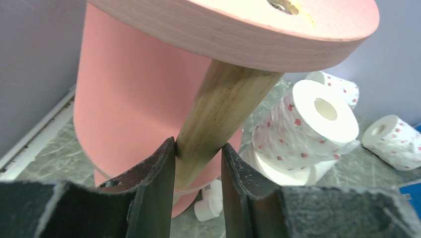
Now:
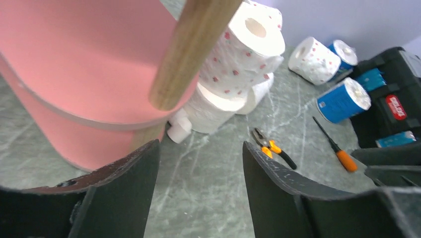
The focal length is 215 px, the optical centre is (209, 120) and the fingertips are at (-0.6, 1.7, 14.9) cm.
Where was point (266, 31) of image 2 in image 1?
[338, 114]
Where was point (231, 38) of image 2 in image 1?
[303, 125]
